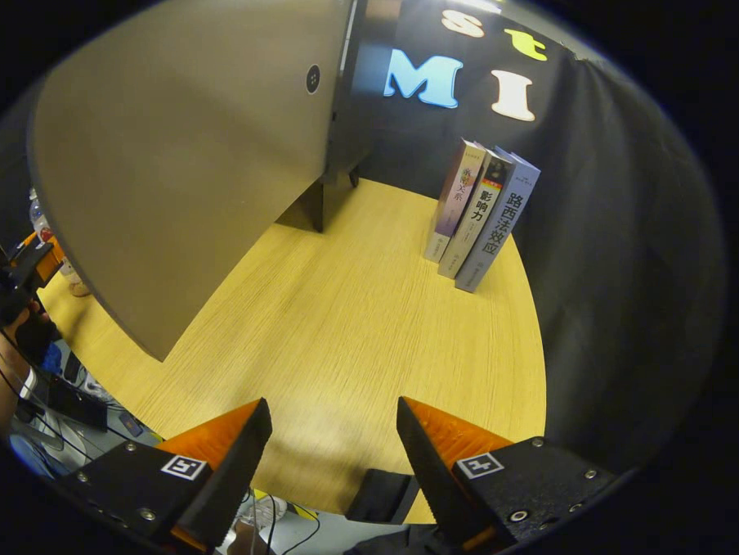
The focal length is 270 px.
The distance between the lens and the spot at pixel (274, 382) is 22.1 cm.
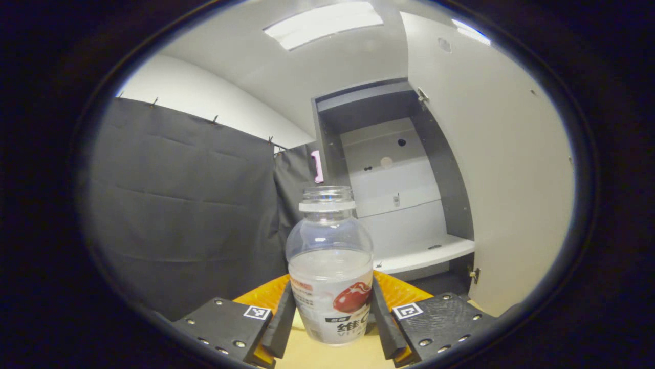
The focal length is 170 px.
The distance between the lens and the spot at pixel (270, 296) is 8.6 cm.
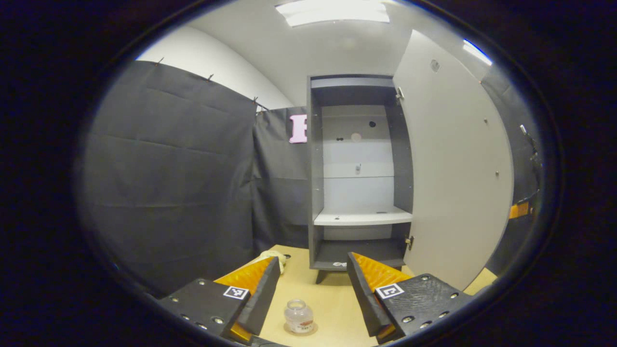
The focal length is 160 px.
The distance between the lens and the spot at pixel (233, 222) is 104.4 cm.
